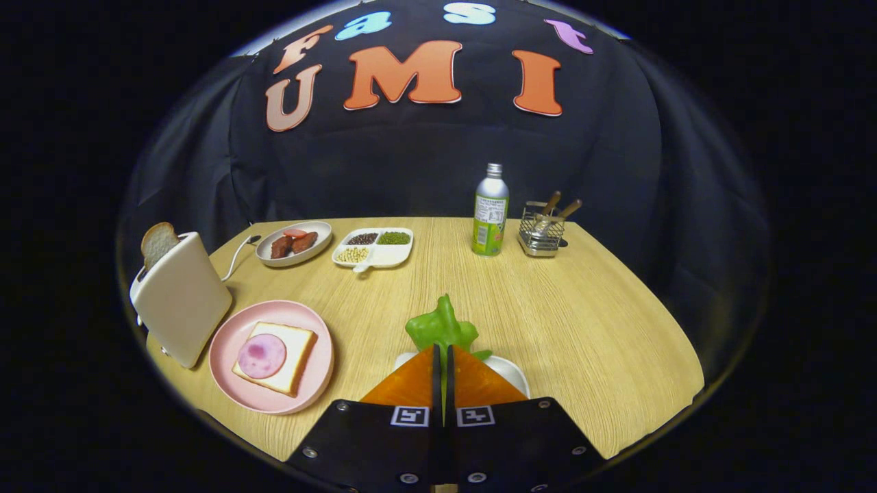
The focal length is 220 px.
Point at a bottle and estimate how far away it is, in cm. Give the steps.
Location: (490, 211)
Opposite edges: (474, 208), (507, 210)
Span in pixels = √((507 - 474)² + (210 - 208)²) = 33 px
Actual span ≈ 6.3 cm
Depth = focal length × actual span / span in pixels = 220 × 6.3 / 33 = 42.0 cm
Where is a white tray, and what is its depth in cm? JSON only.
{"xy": [508, 370], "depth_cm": 20.1}
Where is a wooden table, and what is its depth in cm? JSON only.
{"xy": [582, 315], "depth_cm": 29.0}
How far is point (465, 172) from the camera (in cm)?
65.1
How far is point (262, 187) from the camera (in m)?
0.750
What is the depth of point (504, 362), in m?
0.207
